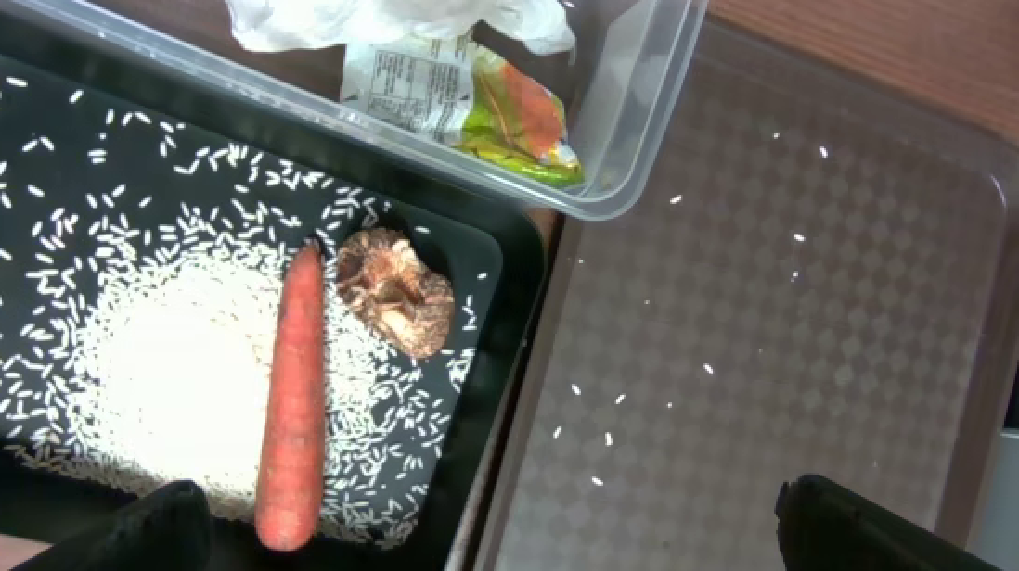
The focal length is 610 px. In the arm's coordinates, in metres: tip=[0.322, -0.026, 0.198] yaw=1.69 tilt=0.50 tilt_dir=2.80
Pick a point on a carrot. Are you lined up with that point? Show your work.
Carrot: at (296, 419)
Where the gripper would land: (393, 360)
Offset right in the image ≈ -0.043 m
Offset up in the image ≈ -0.024 m
Image right, in the arm's axes = (cos(yaw), sin(yaw)) = (cos(1.69), sin(1.69)) = (-0.119, 0.993)
Image up, in the arm's axes = (-sin(yaw), cos(yaw)) = (-0.993, -0.119)
Move = offset right × image right + offset up × image up = -0.043 × (-0.119, 0.993) + (-0.024) × (-0.993, -0.119) = (0.029, -0.040) m
New position = tip + move = (0.322, -0.026) + (0.029, -0.040) = (0.351, -0.066) m
Distance to move = √(0.029² + (-0.040)²) = 0.049 m
Lined up (within 0.02 m)? 0.049 ≥ 0.02, so no
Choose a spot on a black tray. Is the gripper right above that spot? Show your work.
Black tray: at (2, 499)
Where the gripper would land: (393, 360)
Offset right in the image ≈ -0.161 m
Offset up in the image ≈ -0.055 m
Image right, in the arm's axes = (cos(yaw), sin(yaw)) = (cos(1.69), sin(1.69)) = (-0.119, 0.993)
Image up, in the arm's axes = (-sin(yaw), cos(yaw)) = (-0.993, -0.119)
Move = offset right × image right + offset up × image up = -0.161 × (-0.119, 0.993) + (-0.055) × (-0.993, -0.119) = (0.074, -0.153) m
New position = tip + move = (0.322, -0.026) + (0.074, -0.153) = (0.396, -0.179) m
Distance to move = √(0.074² + (-0.153)²) = 0.170 m
Lined up (within 0.02 m)? 0.170 ≥ 0.02, so no
